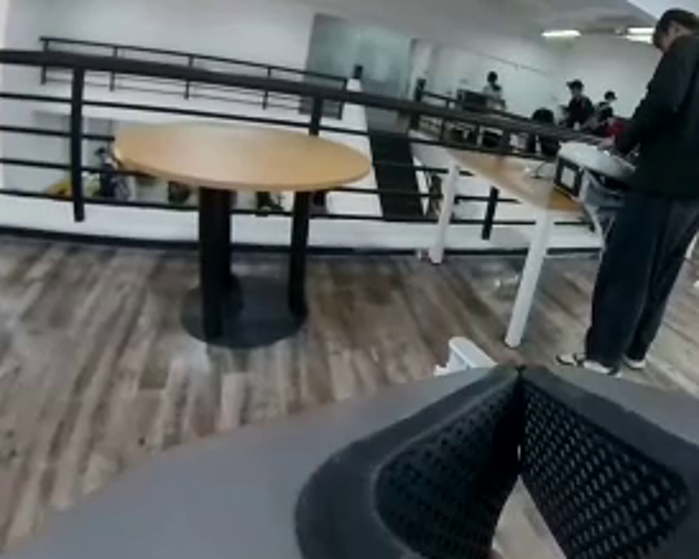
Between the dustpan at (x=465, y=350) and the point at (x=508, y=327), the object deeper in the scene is the point at (x=508, y=327).
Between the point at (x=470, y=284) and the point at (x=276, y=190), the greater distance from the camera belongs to the point at (x=470, y=284).
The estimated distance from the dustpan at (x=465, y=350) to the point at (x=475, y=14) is 7.43 metres.
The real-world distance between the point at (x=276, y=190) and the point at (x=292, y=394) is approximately 0.74 metres.
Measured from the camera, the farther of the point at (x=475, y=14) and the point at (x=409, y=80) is the point at (x=409, y=80).
